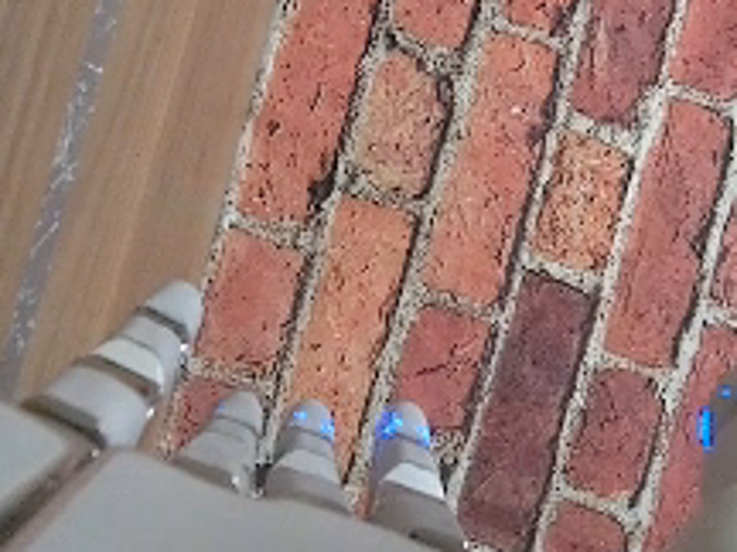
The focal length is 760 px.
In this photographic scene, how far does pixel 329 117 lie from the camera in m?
0.544

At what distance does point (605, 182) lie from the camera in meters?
0.550

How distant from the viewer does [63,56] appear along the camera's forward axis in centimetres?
24.9

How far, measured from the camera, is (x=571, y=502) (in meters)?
0.529

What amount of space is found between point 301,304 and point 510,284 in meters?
0.149

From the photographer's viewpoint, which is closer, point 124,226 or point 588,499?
point 124,226

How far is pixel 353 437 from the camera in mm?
527

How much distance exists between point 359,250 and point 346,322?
48 millimetres

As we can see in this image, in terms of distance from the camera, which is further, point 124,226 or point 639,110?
point 639,110

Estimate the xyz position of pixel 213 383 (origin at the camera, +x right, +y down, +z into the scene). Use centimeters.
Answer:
(-10.7, 7.0, 52.5)

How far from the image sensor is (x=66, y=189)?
274mm

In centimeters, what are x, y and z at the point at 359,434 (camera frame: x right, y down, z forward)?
(-0.5, 10.4, 52.7)

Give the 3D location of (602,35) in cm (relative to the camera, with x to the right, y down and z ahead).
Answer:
(17.2, -16.1, 56.0)

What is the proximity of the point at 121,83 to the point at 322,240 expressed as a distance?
0.815ft

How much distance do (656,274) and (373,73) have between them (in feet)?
0.802

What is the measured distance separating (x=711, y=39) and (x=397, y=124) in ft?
0.795

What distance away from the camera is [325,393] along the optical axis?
1.734 ft

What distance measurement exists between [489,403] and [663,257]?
0.530 feet

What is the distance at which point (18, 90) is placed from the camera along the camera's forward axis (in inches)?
9.01

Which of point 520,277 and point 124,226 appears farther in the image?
point 520,277

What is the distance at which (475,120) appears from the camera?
0.549 meters
